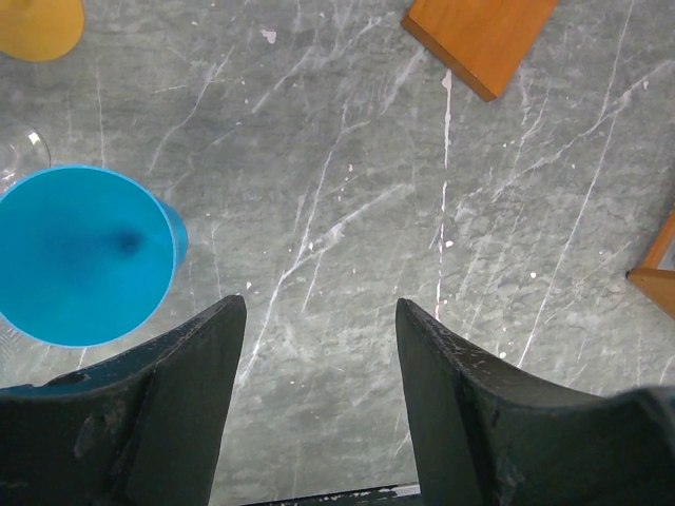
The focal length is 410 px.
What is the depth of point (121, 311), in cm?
22.8
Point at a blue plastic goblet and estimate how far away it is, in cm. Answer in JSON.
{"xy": [84, 253], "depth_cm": 26.0}
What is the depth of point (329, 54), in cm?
37.7
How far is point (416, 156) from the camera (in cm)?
40.8
